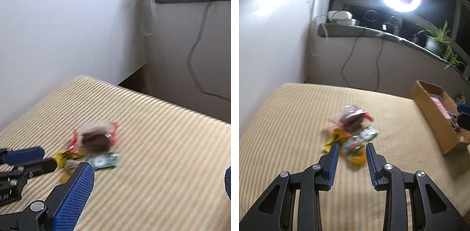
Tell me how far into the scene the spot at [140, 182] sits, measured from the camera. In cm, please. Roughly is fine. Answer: 25
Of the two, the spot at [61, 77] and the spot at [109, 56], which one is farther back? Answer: spot at [109, 56]
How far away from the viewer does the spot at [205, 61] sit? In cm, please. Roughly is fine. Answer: 56
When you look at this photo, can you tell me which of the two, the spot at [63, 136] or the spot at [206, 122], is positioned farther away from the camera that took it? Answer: spot at [63, 136]
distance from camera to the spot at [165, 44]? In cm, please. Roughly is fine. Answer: 63
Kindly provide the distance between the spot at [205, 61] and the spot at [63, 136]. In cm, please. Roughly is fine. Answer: 47
